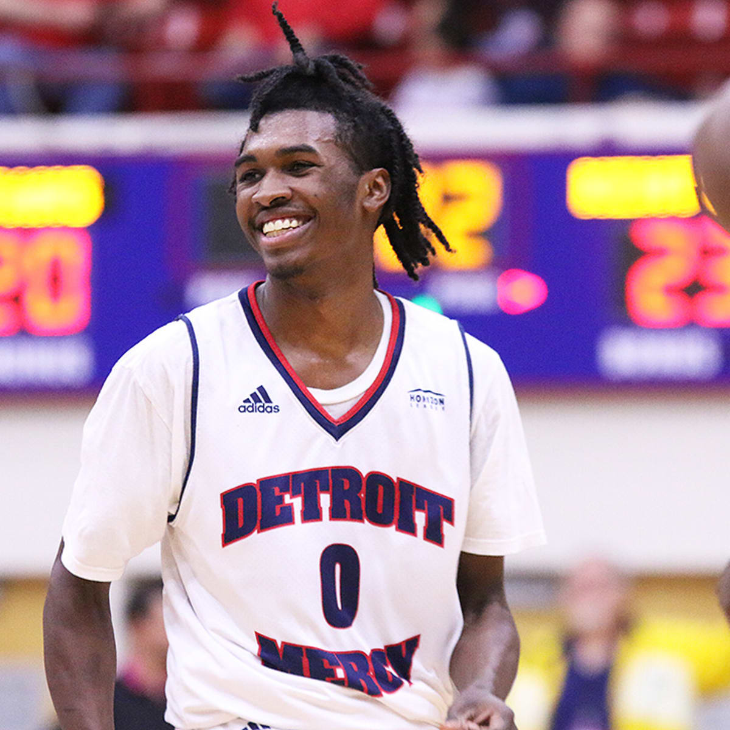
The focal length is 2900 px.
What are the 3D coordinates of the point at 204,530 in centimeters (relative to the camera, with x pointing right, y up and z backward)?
(-30, -31, -550)

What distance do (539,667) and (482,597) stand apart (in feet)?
21.3

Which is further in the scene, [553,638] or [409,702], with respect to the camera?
[553,638]

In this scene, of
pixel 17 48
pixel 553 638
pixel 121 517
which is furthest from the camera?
pixel 17 48

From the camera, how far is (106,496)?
5.39 meters

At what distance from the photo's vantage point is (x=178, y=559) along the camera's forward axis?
18.5ft

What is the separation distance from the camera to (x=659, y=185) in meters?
13.3

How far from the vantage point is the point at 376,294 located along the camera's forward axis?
6180mm

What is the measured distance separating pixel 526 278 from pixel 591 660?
2.13 metres

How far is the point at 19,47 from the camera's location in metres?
15.7

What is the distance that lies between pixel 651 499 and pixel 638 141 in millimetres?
1708

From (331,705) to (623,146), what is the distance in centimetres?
835

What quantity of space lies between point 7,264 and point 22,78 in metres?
2.12

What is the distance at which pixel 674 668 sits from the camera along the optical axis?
12.1 meters

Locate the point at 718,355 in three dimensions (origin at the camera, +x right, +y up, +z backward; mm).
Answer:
(1617, 43, -13281)

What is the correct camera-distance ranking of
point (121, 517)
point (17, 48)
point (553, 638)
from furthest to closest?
point (17, 48) → point (553, 638) → point (121, 517)

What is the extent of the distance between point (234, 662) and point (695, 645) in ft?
25.0

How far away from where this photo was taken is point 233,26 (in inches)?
650

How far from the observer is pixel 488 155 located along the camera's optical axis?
1347cm

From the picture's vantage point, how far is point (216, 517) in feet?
18.0

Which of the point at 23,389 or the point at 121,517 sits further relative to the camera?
the point at 23,389

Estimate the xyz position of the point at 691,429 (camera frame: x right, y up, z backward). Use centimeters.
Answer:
(155, -31, -1377)

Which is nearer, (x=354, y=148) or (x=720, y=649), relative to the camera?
(x=354, y=148)
